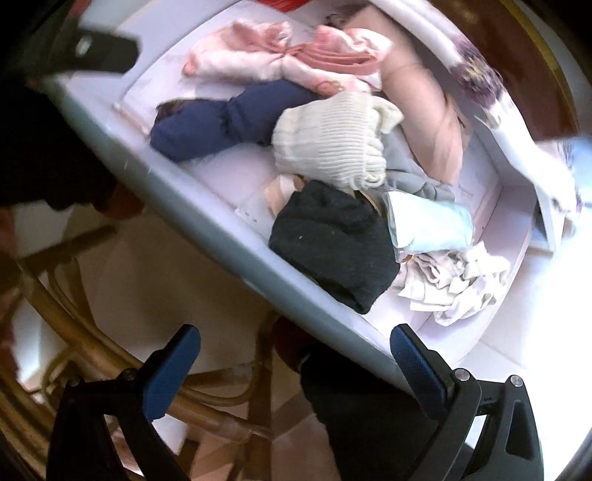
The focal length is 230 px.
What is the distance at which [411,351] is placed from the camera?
8.5 cm

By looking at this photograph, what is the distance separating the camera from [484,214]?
22.1cm

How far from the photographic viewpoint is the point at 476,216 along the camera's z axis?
0.219m

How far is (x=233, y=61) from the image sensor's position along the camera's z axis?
138 mm

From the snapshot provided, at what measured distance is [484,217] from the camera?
22.1cm

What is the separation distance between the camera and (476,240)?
0.733ft

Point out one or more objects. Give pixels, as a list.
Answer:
- rattan stool [92, 352]
- black sock roll [332, 244]
